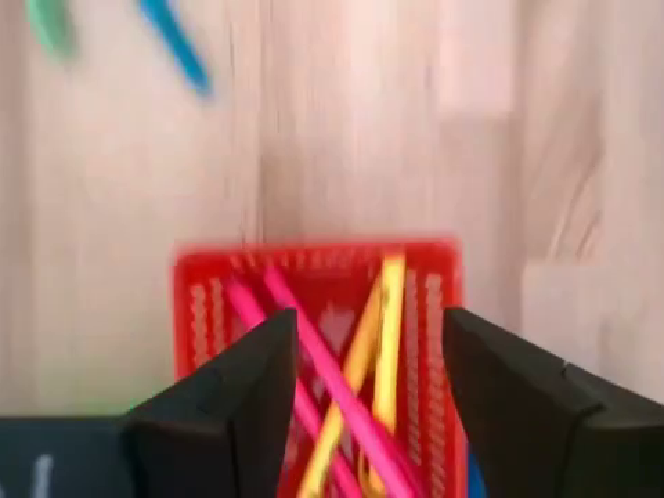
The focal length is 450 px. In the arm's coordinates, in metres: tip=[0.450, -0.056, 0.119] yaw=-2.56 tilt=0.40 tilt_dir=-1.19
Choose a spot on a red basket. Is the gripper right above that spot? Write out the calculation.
Red basket: pixel (198, 299)
Where the gripper would land: (334, 300)
Error right in the image ≈ -0.059 m
Error up in the image ≈ 0.003 m
Image right, in the arm's axes = (cos(yaw), sin(yaw)) = (cos(-2.56), sin(-2.56)) = (-0.836, -0.549)
Image up, in the arm's axes = (-sin(yaw), cos(yaw)) = (0.549, -0.836)
Move = error right * image right + error up * image up = -0.059 * (-0.836, -0.549) + 0.003 * (0.549, -0.836) = (0.051, 0.030) m
New position = tip + move = (0.450, -0.056) + (0.051, 0.030) = (0.501, -0.026) m
Distance to move = sqrt(0.051^2 + 0.030^2) = 0.059 m
Lined up (within 0.02 m)? 0.059 >= 0.02, so no
